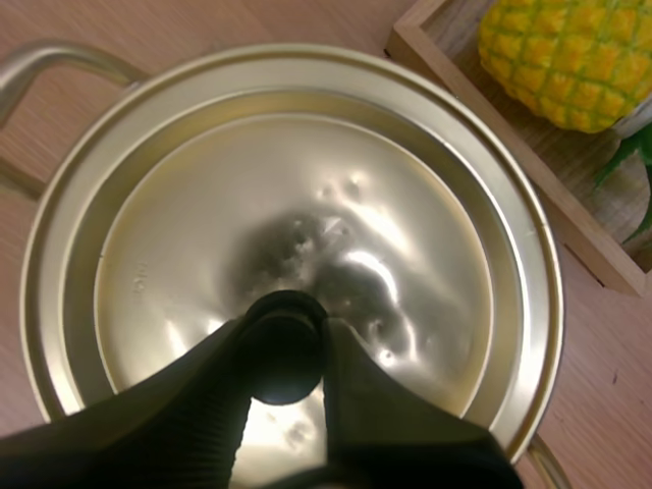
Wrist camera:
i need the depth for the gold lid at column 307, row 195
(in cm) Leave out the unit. 14.5
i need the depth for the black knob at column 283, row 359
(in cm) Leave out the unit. 11.0
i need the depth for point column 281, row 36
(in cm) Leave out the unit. 18.6
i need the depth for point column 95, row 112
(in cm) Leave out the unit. 19.1
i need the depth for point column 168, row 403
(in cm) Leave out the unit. 7.2
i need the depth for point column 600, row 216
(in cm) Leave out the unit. 18.7
